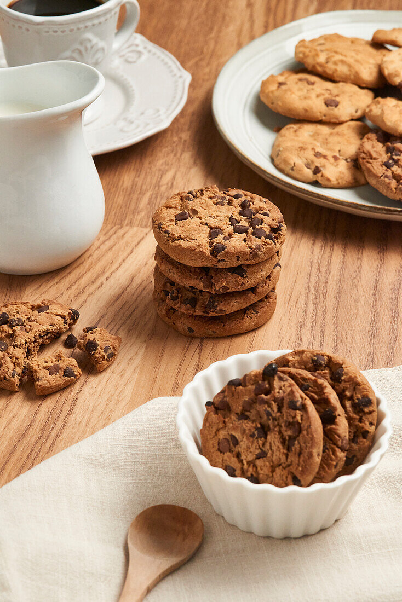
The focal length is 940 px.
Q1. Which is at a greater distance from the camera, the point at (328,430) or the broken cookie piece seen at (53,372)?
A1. broken cookie piece seen at (53,372)

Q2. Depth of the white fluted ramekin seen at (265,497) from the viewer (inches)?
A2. 16.0

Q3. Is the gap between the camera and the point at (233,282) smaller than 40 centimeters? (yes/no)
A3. No

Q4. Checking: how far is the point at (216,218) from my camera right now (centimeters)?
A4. 53.5

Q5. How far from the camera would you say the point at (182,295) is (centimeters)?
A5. 54.0

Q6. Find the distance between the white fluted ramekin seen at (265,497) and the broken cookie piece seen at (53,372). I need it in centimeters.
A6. 15.9

